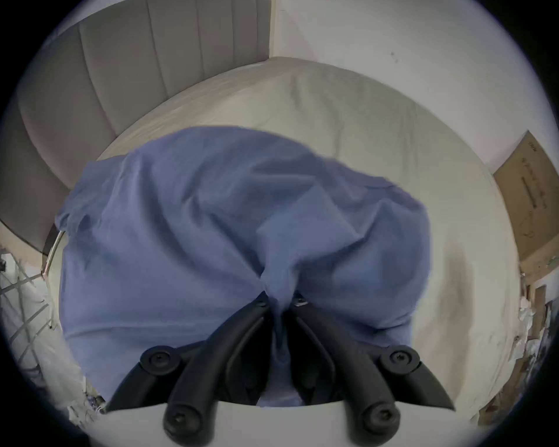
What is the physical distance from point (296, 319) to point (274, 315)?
0.067 ft

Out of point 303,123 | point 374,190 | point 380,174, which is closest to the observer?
point 374,190

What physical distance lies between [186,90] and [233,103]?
234mm

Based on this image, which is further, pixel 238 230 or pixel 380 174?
pixel 380 174

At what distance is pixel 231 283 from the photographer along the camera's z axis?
113mm

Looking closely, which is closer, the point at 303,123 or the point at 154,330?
the point at 154,330

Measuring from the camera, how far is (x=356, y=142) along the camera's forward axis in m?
0.20

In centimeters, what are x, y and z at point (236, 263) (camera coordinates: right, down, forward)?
(-3.1, 2.8, 11.5)

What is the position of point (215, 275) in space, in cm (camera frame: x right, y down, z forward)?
(-4.7, 3.9, 11.5)

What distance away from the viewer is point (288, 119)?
218 millimetres

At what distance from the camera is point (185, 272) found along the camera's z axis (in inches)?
4.43

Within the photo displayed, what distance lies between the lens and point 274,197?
0.14 metres

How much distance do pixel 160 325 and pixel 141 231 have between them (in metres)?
0.08

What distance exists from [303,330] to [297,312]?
0.038ft

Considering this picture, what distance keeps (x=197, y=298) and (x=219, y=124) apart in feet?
0.75

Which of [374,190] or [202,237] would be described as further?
[374,190]

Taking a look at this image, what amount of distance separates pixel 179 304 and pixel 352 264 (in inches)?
5.38

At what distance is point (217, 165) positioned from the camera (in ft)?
0.48

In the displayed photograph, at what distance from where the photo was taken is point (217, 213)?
0.13 metres

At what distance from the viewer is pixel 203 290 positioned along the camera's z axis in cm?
10.9

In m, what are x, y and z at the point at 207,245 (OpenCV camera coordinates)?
(-0.055, 0.017, 0.119)

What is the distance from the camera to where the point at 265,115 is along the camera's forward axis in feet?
0.72

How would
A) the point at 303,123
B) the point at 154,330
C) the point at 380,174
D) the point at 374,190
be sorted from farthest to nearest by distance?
the point at 303,123
the point at 380,174
the point at 374,190
the point at 154,330
